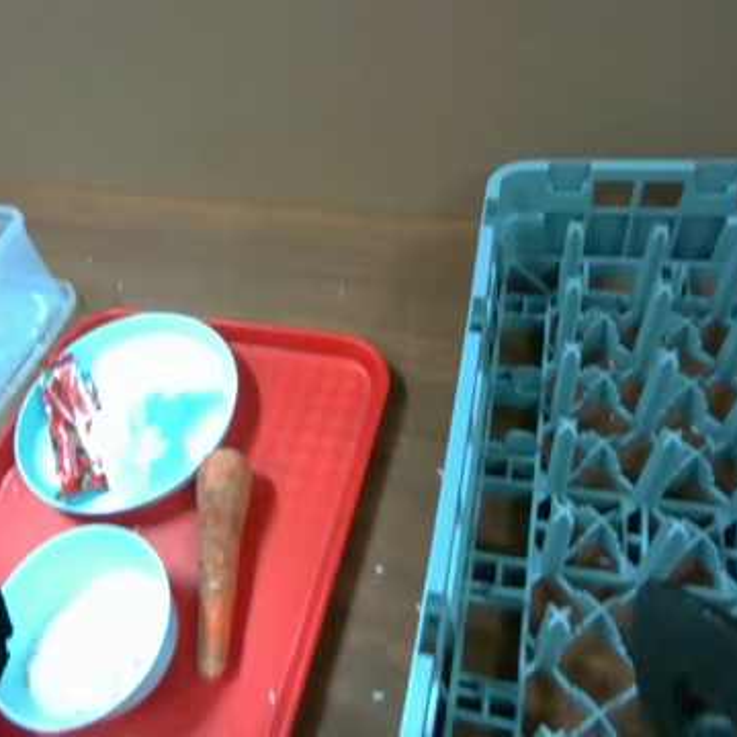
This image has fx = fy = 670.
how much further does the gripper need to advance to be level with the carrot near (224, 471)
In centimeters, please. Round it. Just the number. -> 31
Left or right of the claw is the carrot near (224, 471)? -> left
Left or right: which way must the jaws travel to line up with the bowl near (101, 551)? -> left
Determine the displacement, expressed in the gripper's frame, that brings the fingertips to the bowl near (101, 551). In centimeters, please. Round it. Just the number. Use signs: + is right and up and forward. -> -14, -22, 27
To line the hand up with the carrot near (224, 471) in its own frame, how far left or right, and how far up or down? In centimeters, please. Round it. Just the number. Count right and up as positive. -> -6, -18
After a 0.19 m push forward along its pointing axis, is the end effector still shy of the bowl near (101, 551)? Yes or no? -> yes
